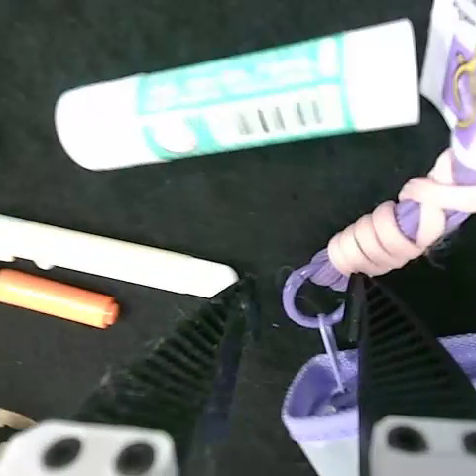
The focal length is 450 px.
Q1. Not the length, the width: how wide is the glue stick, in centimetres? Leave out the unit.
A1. 2.0

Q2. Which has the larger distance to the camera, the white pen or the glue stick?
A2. white pen

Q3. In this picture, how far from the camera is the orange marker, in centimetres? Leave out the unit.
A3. 15.9

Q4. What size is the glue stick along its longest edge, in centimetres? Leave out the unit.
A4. 8.5

